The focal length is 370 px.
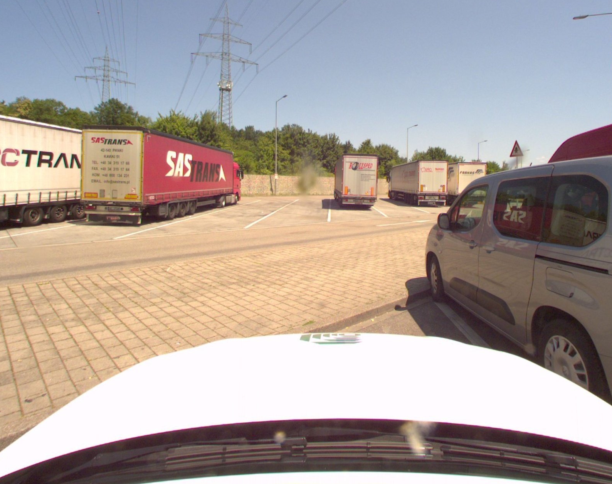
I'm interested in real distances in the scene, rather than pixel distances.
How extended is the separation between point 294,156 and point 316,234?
43188 mm

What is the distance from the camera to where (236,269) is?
682cm

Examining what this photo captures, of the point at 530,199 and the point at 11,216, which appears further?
the point at 11,216

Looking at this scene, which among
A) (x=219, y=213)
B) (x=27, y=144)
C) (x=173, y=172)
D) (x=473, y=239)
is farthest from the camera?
(x=219, y=213)

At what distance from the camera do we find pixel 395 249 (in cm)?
902

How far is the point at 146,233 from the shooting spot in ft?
46.1

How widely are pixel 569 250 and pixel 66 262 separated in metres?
9.01

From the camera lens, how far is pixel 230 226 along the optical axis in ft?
53.3

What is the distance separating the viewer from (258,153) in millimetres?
51671

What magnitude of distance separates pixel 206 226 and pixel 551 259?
14.9 meters

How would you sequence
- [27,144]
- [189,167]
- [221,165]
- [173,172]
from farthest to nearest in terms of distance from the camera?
[221,165], [189,167], [173,172], [27,144]

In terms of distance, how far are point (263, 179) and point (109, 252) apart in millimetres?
38738

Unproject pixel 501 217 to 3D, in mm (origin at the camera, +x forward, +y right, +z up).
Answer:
(3395, 1834, 222)

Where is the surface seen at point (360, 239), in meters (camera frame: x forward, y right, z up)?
(10.42, 1.54, 0.08)

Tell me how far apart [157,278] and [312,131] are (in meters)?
54.2

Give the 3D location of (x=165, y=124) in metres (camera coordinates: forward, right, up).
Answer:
(41.40, -15.60, 13.03)

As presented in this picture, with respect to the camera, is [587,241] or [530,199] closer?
[587,241]

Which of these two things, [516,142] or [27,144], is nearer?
[27,144]

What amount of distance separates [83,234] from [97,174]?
3.03 metres

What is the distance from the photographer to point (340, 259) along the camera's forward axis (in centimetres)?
771

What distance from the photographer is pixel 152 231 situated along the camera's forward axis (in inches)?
566

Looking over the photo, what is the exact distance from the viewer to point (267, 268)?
688cm

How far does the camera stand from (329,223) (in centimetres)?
1753
